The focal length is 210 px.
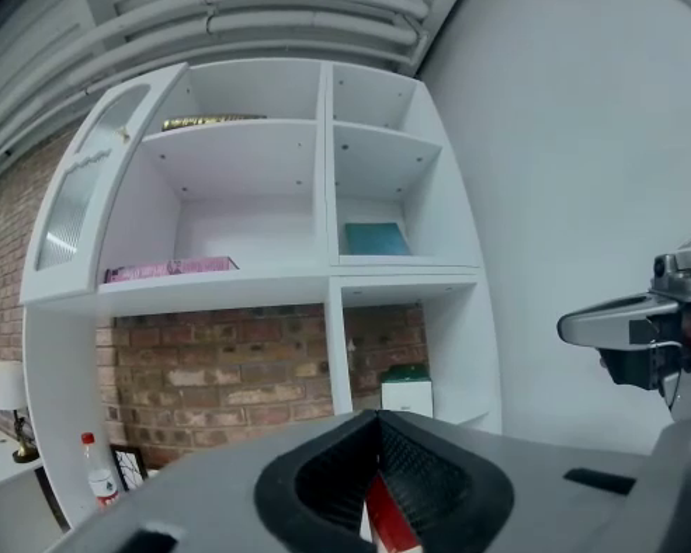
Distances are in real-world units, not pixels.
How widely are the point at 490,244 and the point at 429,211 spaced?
37.5 centimetres

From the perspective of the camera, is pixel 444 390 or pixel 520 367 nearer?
pixel 444 390

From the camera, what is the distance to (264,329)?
563 mm

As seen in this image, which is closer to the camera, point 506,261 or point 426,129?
point 426,129

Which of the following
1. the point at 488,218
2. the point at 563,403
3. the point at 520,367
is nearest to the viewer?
the point at 563,403

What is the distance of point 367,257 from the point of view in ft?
1.064

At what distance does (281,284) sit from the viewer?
0.333 meters

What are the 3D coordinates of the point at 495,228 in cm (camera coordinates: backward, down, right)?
(-67.2, -19.8, 54.5)

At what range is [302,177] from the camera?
54.4 cm

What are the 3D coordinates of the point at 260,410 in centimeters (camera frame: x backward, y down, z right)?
(-49.8, 35.6, -24.4)

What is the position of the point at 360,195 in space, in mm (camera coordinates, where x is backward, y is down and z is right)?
(-631, -244, 40)

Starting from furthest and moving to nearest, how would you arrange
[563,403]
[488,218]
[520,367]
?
1. [488,218]
2. [520,367]
3. [563,403]

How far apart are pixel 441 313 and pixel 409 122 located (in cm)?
60.2

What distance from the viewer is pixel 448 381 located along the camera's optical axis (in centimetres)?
42.5

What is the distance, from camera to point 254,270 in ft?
0.969

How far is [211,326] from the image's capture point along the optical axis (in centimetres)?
54.4

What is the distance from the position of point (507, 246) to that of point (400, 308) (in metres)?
0.446

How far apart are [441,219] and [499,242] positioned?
1.232 feet

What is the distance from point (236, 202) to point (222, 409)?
574mm

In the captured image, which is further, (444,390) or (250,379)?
(250,379)

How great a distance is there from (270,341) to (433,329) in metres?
0.439

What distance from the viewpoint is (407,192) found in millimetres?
614

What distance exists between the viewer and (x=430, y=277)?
1.091 ft
